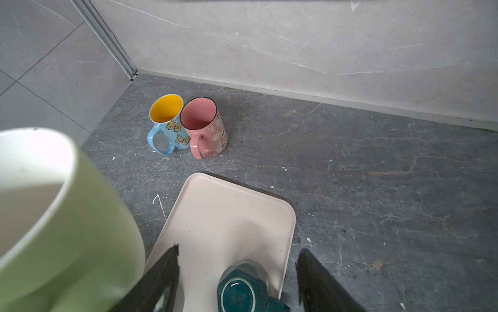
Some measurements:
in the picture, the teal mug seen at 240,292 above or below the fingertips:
below
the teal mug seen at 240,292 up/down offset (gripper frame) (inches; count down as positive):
6.6
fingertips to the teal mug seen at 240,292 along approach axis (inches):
2.8
